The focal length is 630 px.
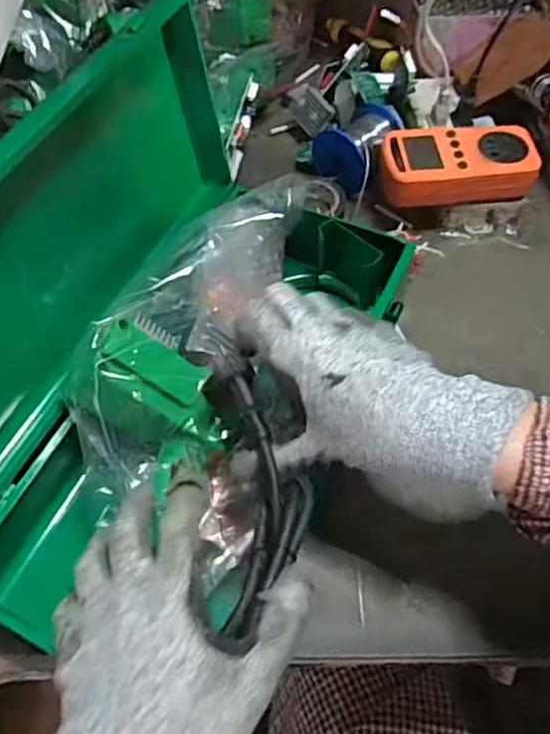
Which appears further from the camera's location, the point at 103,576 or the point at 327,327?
the point at 327,327

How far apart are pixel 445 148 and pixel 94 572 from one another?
43.1 cm

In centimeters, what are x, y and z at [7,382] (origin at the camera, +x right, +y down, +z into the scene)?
(-17.2, 1.0, 40.2)

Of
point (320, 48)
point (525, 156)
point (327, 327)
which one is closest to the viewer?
point (327, 327)

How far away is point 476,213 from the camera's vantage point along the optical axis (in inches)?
21.91

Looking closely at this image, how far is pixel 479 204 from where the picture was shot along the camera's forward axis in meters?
0.552

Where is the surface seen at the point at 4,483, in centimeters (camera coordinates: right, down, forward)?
(-16.2, 7.0, 37.4)

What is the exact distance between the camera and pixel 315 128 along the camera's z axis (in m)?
0.617

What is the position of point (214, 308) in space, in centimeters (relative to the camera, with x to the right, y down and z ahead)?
(-4.3, -4.2, 44.8)

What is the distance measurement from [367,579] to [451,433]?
0.481 feet

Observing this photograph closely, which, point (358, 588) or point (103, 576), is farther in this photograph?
point (358, 588)

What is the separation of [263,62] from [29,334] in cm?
37.8

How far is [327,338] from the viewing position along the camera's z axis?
1.130 feet

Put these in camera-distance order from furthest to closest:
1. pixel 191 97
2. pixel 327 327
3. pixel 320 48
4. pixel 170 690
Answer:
pixel 320 48 > pixel 191 97 > pixel 327 327 > pixel 170 690

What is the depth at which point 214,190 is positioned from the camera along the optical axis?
50.9cm

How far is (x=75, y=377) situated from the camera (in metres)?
0.375

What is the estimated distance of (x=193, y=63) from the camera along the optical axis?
17.31 inches

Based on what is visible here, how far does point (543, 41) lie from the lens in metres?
0.576

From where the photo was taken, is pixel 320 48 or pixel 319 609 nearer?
pixel 319 609

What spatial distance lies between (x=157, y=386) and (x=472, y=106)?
0.414m

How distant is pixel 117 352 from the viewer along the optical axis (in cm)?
37.1

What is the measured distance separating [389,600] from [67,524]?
214mm

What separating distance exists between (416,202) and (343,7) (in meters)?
0.467
